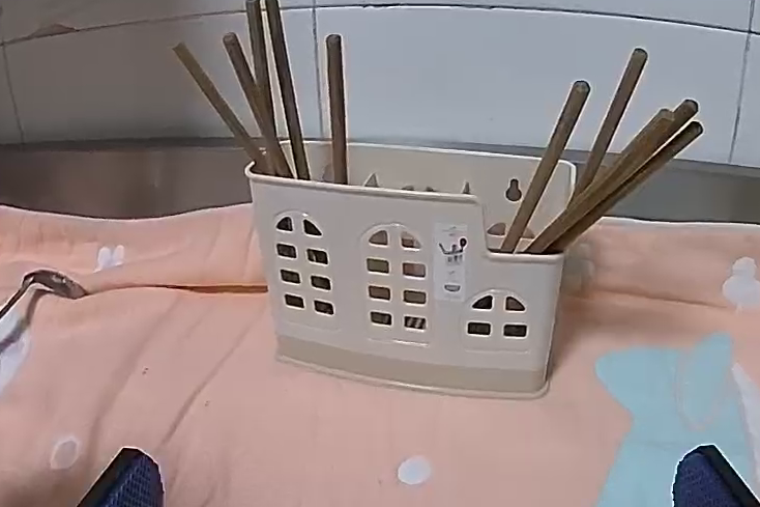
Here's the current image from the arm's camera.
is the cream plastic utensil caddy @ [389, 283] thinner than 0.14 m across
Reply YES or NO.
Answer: NO
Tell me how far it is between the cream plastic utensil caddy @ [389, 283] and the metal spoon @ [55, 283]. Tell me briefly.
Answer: Somewhere around 0.302 m.
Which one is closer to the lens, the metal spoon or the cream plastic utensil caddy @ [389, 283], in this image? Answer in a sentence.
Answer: The cream plastic utensil caddy is closest.
